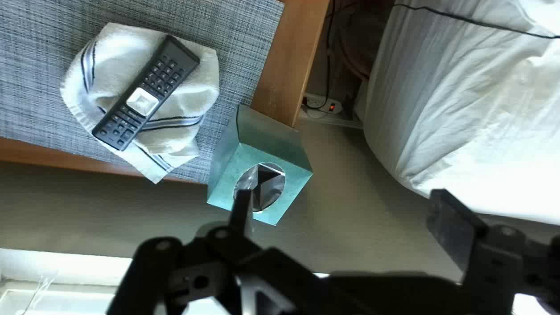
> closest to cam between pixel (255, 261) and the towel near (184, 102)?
Pixel (255, 261).
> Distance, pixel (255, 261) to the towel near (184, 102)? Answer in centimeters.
43.4 centimeters.
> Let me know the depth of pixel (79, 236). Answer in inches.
21.8 inches.
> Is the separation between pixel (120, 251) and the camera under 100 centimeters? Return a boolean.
True
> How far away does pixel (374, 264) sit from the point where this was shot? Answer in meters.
0.639 meters.
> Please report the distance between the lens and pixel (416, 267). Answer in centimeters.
66.1 centimeters.
